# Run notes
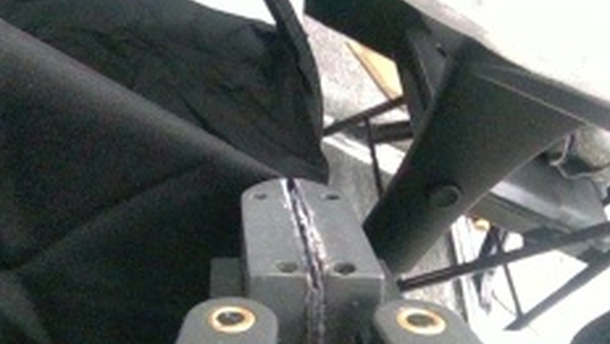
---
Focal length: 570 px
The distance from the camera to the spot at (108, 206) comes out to 15 centimetres.
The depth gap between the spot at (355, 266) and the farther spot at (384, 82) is 152 centimetres.
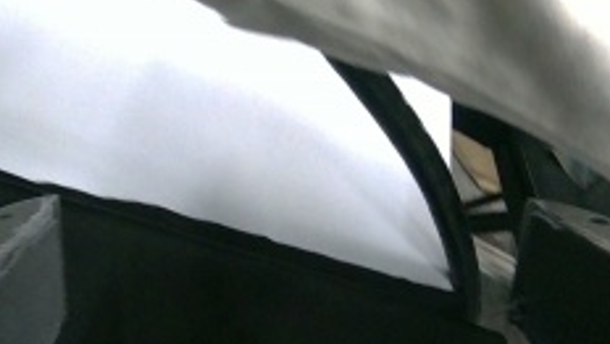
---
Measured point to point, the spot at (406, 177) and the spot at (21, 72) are 15 centimetres apart.
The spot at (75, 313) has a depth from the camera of 13 centimetres.
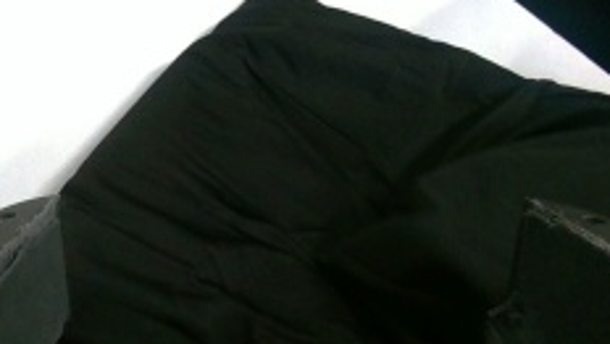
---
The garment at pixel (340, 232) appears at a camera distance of 19 centimetres.
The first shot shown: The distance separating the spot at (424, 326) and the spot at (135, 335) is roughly 11 centimetres.
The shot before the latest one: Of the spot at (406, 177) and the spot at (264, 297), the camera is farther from the spot at (406, 177).
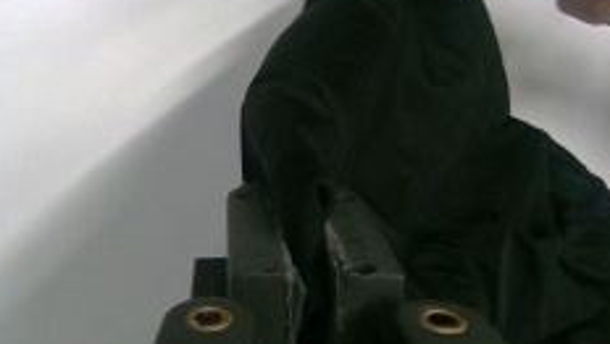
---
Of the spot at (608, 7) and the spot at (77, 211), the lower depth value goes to the spot at (77, 211).
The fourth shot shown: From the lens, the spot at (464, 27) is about 24 centimetres away.
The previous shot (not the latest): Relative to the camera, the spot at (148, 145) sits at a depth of 18 centimetres.
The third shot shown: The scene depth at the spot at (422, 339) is 18 centimetres.
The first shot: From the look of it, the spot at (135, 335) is 16 centimetres from the camera.
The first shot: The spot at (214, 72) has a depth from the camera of 25 centimetres.
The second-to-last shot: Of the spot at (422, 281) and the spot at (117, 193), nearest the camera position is the spot at (117, 193).
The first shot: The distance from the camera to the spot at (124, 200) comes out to 15 centimetres.
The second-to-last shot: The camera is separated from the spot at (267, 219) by 18 centimetres.
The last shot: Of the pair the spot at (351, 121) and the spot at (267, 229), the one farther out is the spot at (351, 121).
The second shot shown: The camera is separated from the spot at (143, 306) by 14 centimetres.
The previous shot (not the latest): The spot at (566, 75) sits 38 centimetres from the camera.
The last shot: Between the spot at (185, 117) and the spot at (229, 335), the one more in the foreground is the spot at (229, 335).
